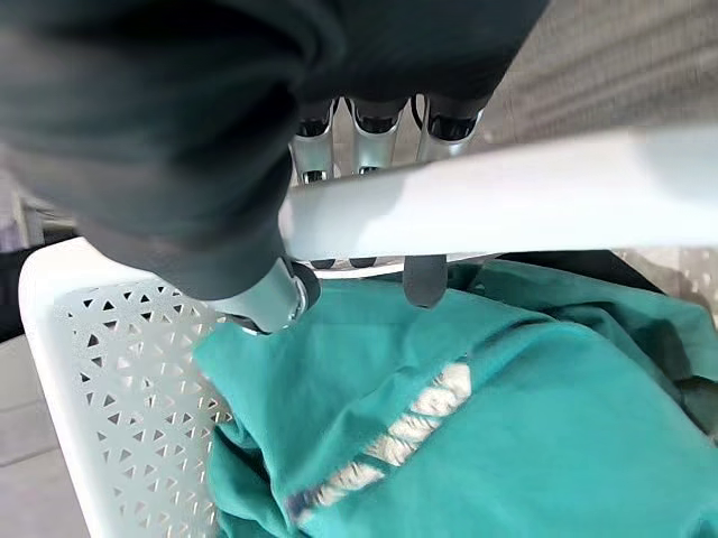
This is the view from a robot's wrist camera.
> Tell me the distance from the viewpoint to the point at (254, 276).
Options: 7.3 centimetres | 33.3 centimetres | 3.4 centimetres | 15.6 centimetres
7.3 centimetres
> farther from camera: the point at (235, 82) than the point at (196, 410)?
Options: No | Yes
No
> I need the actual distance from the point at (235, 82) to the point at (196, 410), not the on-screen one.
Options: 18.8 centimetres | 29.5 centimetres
18.8 centimetres
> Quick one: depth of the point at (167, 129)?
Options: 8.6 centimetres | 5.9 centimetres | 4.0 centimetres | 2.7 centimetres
4.0 centimetres
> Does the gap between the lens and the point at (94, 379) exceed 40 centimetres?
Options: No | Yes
No
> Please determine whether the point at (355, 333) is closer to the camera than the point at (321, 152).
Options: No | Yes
No
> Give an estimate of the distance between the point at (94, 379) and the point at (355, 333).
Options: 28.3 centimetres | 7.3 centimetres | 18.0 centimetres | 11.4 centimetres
11.4 centimetres
